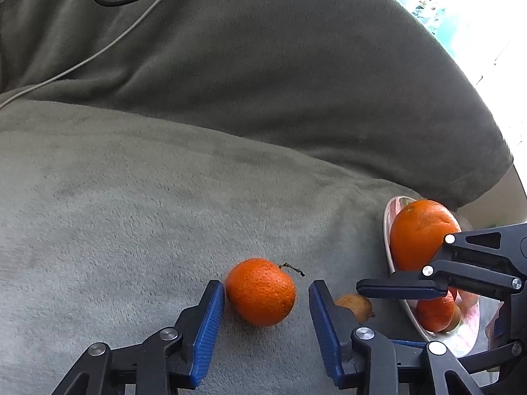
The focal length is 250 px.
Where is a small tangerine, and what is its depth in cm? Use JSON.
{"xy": [260, 291], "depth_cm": 11.3}
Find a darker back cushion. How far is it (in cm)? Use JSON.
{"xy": [272, 95], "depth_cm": 22.0}
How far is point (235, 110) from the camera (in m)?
0.227
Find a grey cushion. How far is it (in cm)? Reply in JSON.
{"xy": [89, 217], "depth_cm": 11.7}
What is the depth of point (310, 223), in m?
0.192
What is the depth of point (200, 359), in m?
0.073
